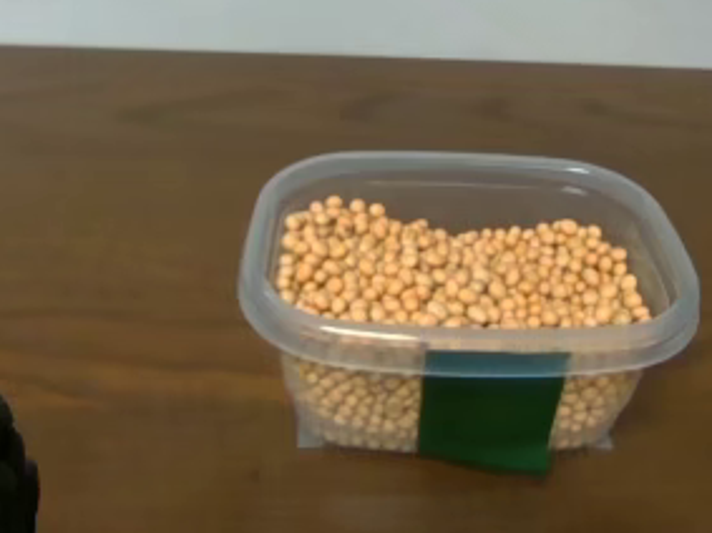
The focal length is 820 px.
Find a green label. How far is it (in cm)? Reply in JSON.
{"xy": [484, 413], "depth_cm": 27.9}
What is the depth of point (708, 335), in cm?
37.2
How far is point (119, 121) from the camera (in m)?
0.52
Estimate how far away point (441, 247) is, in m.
0.33
